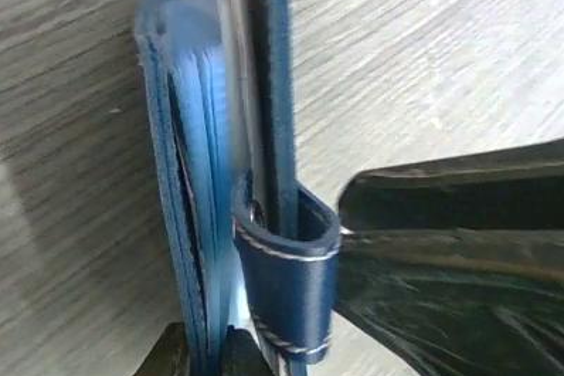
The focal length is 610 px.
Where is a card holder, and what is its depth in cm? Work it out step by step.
Location: (252, 229)
Endpoints: (167, 229), (329, 208)
Size in pixels = sqrt((329 - 167)^2 + (229 - 208)^2) = 163 px
Real size ≈ 3.0 cm
Depth = focal length * real size / size in pixels = 610 * 3.0 / 163 = 11.2 cm
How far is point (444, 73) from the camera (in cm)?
26.6
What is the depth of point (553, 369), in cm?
10.5
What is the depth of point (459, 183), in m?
0.121
